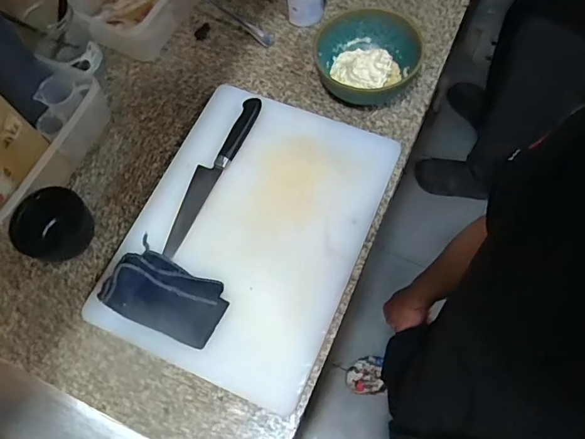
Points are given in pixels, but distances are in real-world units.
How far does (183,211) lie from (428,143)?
123.1cm

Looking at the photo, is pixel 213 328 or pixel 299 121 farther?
pixel 299 121

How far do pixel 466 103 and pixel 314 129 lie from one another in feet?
3.757

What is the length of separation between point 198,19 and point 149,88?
6.51 inches

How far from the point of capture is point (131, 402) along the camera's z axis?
0.567 m

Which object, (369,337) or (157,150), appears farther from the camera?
(369,337)

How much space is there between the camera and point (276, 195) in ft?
2.116

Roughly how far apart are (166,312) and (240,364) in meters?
0.113

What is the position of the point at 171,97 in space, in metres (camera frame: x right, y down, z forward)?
(-0.198, -0.199, 0.744)

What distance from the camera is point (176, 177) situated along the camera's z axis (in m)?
0.669

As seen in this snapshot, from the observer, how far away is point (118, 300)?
0.576 metres

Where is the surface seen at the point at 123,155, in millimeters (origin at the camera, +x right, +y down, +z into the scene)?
(-261, -99, 706)

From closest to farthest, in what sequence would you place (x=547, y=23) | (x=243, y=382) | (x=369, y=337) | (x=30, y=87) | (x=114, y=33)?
(x=243, y=382) < (x=30, y=87) < (x=114, y=33) < (x=547, y=23) < (x=369, y=337)

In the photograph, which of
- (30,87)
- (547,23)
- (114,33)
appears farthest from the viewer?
(547,23)

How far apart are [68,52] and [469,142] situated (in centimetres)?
133.3

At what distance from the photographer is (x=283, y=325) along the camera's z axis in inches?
22.45

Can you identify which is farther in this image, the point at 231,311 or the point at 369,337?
the point at 369,337

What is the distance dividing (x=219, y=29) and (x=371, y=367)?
3.471ft

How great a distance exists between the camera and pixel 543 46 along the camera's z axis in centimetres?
87.6

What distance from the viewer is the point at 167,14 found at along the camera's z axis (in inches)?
31.09

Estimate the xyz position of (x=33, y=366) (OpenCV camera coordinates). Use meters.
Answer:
(-0.333, 0.189, 0.587)

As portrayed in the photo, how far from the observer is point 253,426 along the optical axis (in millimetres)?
547

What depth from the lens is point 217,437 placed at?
0.545 meters
